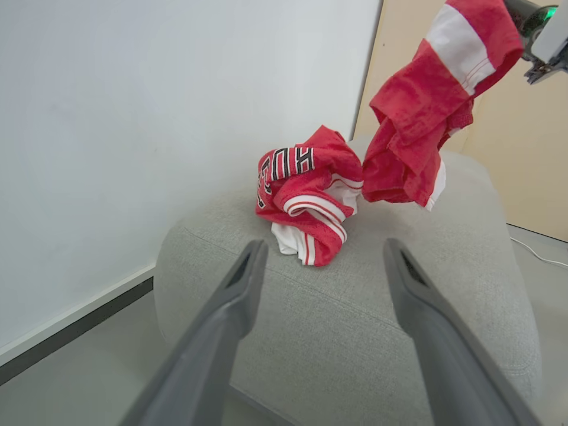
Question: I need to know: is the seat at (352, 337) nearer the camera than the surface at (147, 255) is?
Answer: Yes

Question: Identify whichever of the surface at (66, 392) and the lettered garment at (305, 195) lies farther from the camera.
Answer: The surface at (66, 392)

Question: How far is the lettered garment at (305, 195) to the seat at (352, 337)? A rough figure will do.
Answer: Approx. 0.18 metres

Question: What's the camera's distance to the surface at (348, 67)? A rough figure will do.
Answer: Approx. 1.35 metres

